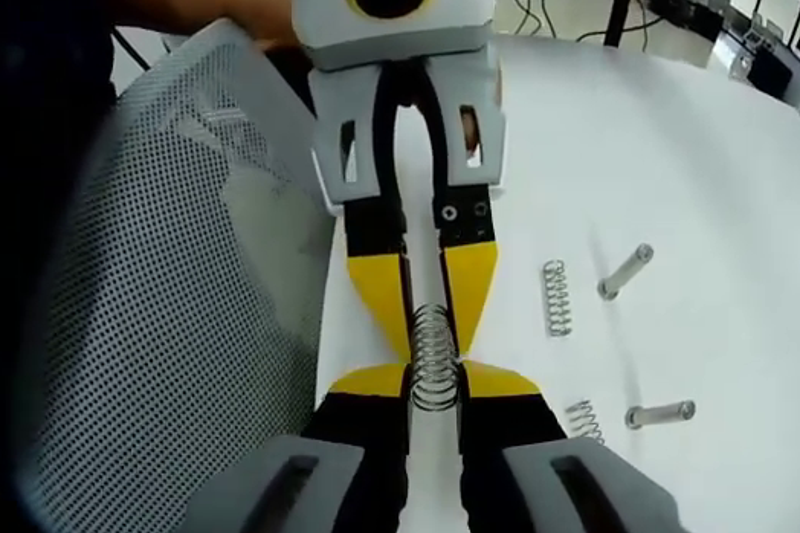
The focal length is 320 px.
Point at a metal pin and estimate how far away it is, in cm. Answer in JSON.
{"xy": [609, 286], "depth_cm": 19.3}
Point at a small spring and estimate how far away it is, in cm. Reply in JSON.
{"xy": [432, 344], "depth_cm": 12.0}
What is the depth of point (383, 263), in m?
0.12
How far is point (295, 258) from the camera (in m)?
0.26
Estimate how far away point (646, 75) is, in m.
0.39
